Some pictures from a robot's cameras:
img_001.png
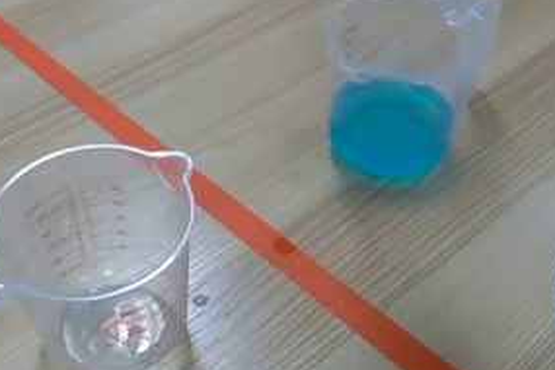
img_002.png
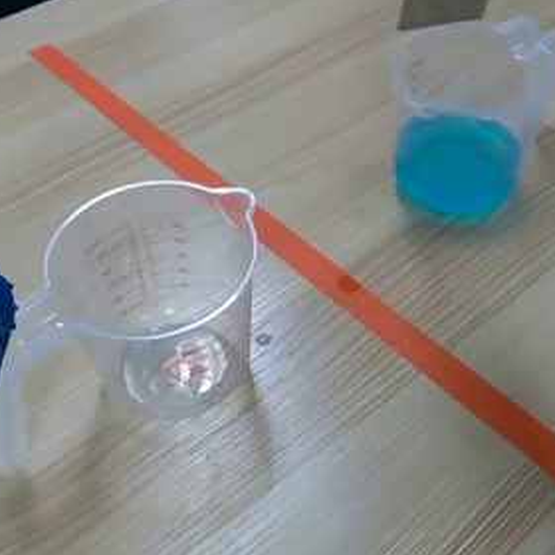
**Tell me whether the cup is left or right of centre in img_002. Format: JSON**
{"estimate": "left"}

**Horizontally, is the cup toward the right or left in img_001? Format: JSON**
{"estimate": "left"}

